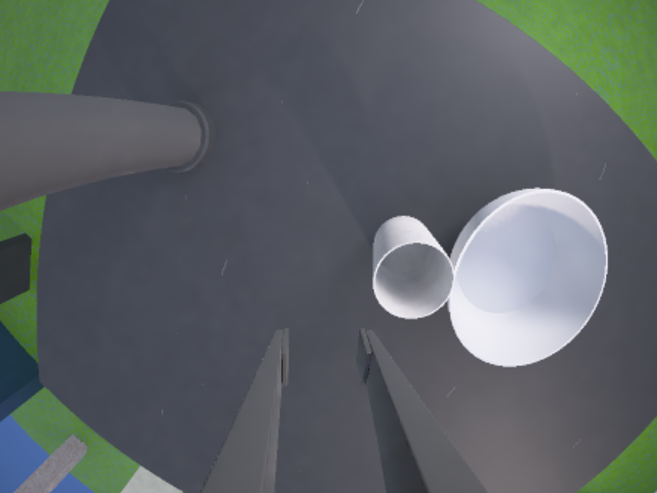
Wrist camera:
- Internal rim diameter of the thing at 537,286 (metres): 0.187
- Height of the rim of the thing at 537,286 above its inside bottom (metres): 0.078
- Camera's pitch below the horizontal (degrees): 72
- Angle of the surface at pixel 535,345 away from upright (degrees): 9
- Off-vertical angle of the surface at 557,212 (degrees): 24
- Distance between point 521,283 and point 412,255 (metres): 0.151
